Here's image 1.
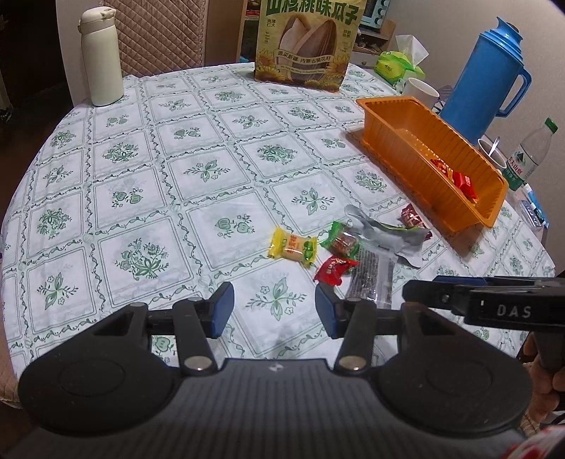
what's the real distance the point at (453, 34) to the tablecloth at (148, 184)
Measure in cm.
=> ~139.4 cm.
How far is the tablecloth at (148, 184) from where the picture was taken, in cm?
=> ~28.2 cm.
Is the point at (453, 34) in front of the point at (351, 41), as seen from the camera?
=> No.
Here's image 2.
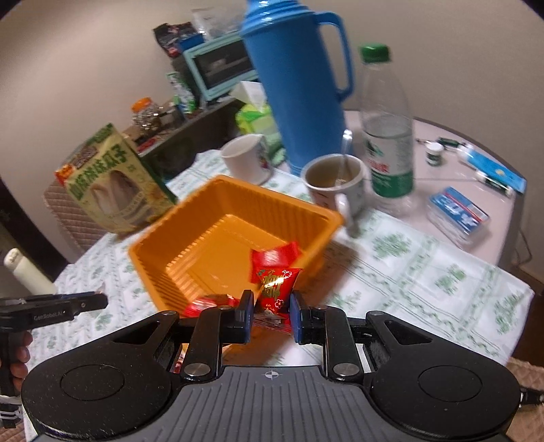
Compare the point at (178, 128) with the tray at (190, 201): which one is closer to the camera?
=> The tray at (190, 201).
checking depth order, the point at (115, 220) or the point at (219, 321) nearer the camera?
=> The point at (219, 321).
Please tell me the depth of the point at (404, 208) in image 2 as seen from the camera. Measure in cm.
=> ~31.7 cm.
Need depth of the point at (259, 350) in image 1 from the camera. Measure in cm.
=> ~20.0 cm.
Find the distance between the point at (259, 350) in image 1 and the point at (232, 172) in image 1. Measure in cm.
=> ~20.5 cm.
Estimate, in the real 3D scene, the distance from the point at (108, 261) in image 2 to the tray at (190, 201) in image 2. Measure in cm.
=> ~28.6 cm.
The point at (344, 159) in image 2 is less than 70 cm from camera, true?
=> Yes.
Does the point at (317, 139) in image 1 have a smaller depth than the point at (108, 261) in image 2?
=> Yes.
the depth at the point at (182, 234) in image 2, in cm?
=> ~41.6 cm.
